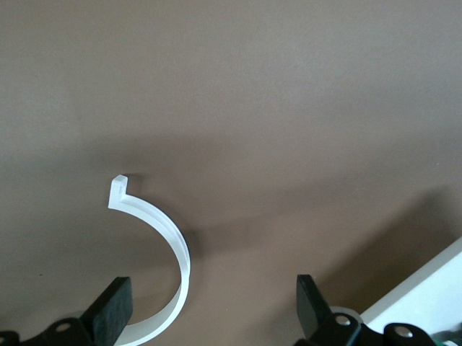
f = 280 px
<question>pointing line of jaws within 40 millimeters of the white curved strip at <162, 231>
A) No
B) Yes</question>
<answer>A) No</answer>
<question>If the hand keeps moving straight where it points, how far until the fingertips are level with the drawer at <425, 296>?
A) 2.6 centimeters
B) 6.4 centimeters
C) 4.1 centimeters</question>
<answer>B) 6.4 centimeters</answer>
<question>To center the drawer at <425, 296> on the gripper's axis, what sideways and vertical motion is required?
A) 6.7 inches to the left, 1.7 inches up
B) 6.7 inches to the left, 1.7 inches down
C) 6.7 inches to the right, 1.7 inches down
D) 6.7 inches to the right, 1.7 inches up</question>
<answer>C) 6.7 inches to the right, 1.7 inches down</answer>
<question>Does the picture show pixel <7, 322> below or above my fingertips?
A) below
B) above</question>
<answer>A) below</answer>
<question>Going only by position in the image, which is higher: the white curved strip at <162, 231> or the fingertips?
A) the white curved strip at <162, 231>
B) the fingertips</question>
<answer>A) the white curved strip at <162, 231></answer>
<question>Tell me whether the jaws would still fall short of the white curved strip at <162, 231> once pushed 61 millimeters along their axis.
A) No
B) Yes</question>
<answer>B) Yes</answer>
